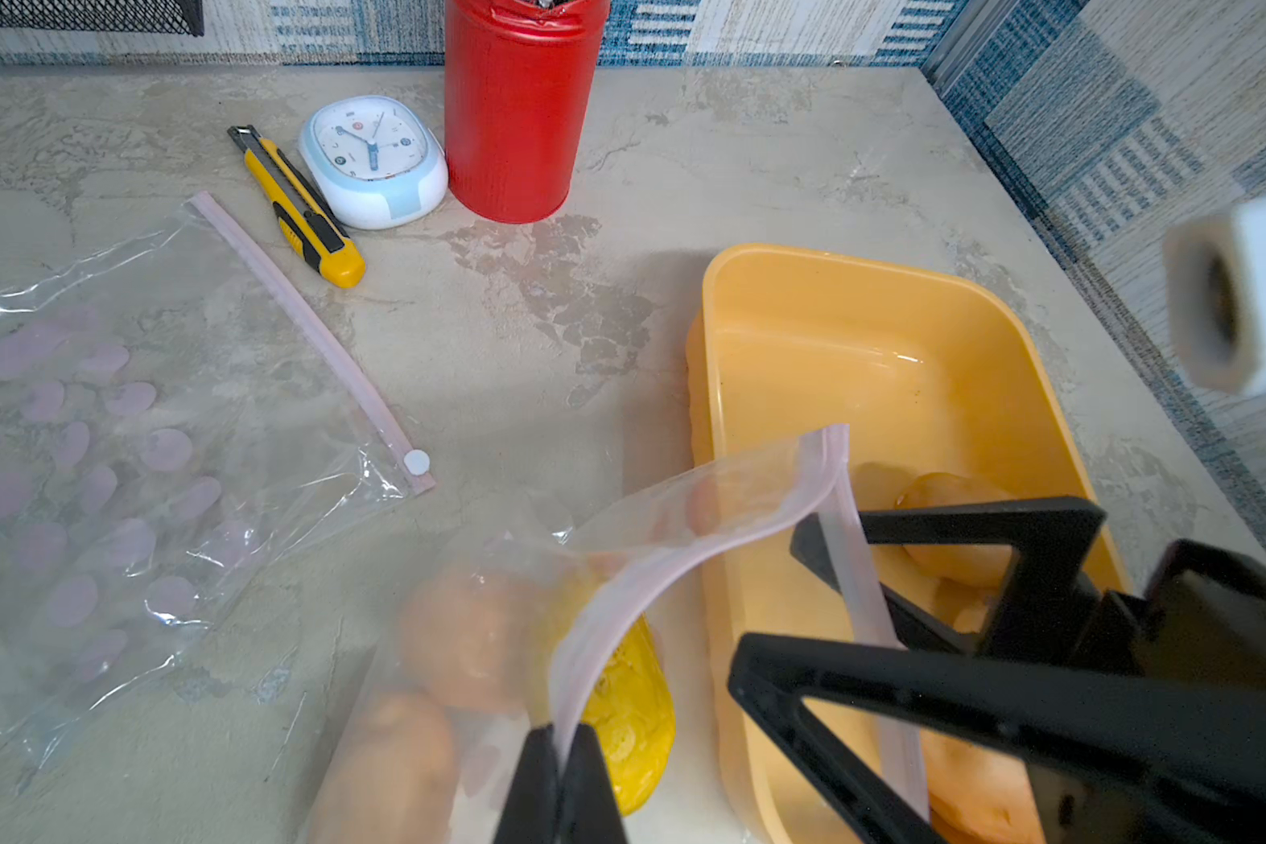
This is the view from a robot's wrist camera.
How wide is the clock where the fingers would close on it in m?
My estimate is 0.094 metres.
What is the distance between the camera and the yellow tray in m?
I'd estimate 0.439 metres.
